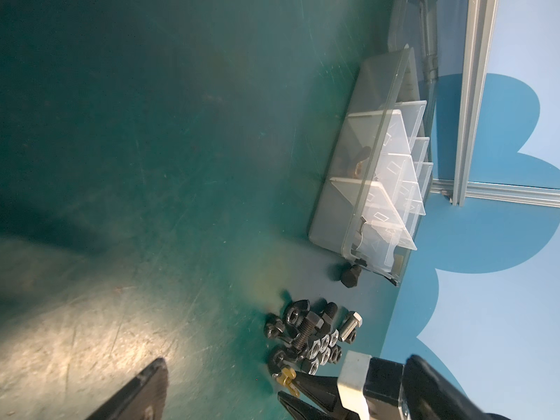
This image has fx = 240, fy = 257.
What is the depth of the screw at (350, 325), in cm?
37.2
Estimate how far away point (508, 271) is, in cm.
62.1
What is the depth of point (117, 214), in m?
0.108
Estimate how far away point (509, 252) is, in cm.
62.8
